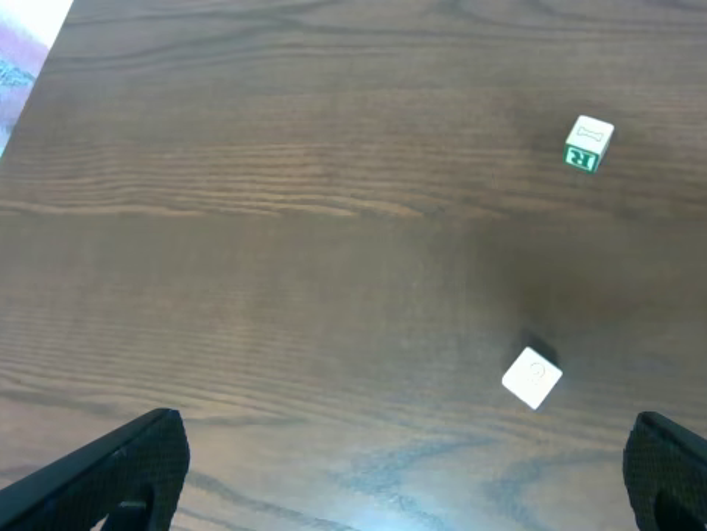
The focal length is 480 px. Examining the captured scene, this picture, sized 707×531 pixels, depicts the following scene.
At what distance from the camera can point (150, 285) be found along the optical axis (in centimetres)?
47.5

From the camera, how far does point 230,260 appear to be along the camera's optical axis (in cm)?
46.0

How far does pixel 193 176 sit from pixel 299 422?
277 millimetres

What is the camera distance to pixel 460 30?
0.485m

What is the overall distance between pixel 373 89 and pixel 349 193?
0.121 m

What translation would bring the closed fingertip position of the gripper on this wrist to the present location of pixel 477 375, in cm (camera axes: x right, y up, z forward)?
(8.7, -5.0, 26.4)

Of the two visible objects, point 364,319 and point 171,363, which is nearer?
point 364,319

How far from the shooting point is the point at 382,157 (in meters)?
0.455

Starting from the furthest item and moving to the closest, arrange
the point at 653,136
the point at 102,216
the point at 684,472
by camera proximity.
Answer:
the point at 102,216, the point at 653,136, the point at 684,472

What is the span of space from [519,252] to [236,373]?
258 mm

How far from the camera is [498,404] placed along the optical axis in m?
0.347

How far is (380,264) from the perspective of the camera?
0.415 meters

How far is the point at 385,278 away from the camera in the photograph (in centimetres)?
40.9

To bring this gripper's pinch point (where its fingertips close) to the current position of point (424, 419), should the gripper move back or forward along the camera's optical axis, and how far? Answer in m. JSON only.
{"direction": "forward", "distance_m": 0.264}

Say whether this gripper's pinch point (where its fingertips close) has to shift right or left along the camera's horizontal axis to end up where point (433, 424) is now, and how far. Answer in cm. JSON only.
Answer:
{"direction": "right", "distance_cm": 5.2}

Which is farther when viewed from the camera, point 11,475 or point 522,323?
point 11,475

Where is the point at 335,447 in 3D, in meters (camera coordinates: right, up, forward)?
(-0.013, -0.140, 0.371)

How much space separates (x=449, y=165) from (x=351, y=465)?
26.6cm

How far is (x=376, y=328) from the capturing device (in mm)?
396

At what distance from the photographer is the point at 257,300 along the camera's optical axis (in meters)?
0.437

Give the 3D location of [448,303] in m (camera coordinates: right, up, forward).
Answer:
(0.078, -0.031, 0.386)

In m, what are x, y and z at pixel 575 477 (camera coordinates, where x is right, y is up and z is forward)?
(0.153, -0.147, 0.316)

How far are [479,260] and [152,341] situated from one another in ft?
0.989

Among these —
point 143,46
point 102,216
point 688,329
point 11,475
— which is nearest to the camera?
point 688,329

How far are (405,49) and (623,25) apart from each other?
0.214 m

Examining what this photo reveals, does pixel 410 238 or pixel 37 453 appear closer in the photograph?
pixel 410 238

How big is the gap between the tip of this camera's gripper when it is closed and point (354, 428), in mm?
292
